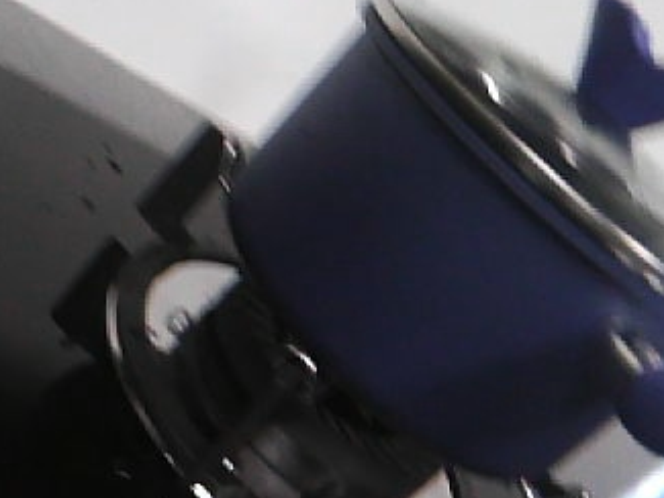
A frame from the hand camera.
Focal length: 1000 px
1. Of the two, the spot at (372, 113) and the spot at (180, 5), which is closest to the camera?
spot at (372, 113)
2. Give me the depth of the spot at (178, 458). I need it in centimetres. Just the number.
31.9
3. Which one is closer up, the spot at (599, 35) or the spot at (571, 260)?
spot at (571, 260)
